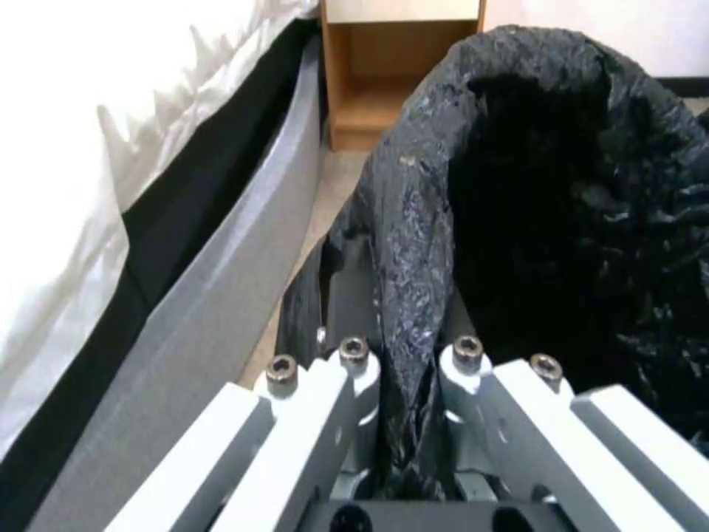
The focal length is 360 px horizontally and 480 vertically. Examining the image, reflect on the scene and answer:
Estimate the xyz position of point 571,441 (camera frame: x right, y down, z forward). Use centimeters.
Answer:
(4.0, 2.4, 6.4)

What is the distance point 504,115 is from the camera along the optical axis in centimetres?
15.0

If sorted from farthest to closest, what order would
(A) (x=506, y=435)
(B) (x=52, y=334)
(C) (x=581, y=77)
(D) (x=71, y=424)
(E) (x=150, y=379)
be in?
1. (E) (x=150, y=379)
2. (D) (x=71, y=424)
3. (B) (x=52, y=334)
4. (C) (x=581, y=77)
5. (A) (x=506, y=435)

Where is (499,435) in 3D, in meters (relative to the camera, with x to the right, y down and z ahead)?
(0.033, 0.028, 0.079)

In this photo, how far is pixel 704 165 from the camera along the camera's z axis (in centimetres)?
15.6

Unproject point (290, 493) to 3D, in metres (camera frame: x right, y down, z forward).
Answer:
(-0.011, 0.029, 0.061)

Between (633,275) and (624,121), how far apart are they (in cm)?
6.0

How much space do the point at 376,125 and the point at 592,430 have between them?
3.327 feet

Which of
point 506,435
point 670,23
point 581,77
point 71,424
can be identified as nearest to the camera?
point 506,435

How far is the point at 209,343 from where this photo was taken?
549mm

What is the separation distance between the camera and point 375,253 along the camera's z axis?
114mm

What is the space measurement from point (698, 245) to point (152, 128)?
0.43 meters

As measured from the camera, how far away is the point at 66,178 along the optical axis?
0.26 meters

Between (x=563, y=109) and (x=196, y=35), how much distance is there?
1.414 ft

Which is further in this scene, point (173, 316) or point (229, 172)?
point (229, 172)

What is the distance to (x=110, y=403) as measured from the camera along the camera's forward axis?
412mm

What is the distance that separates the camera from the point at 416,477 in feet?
0.28

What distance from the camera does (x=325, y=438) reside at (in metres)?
0.07

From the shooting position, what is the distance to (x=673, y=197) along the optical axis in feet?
0.54

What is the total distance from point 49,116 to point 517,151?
0.996 feet

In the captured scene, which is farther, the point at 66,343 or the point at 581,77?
the point at 66,343

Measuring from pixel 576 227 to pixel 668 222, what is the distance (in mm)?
37

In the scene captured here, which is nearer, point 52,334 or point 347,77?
point 52,334
